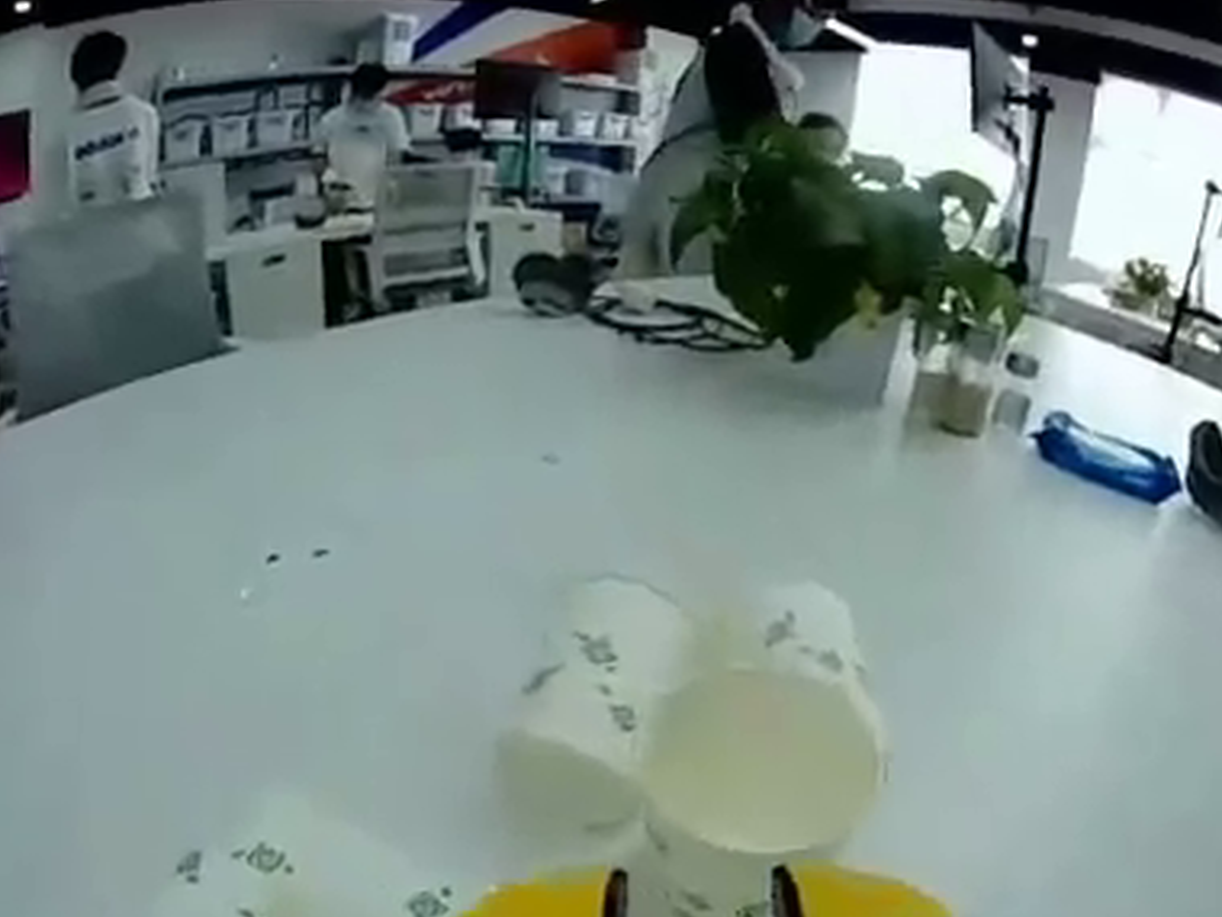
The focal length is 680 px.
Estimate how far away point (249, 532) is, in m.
0.396
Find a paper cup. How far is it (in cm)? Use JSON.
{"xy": [570, 757], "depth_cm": 22.4}
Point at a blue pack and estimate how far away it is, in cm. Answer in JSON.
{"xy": [1078, 452], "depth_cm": 63.4}
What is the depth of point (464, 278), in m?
2.660
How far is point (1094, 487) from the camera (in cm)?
62.0
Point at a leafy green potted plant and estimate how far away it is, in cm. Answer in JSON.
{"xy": [821, 246], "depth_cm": 58.0}
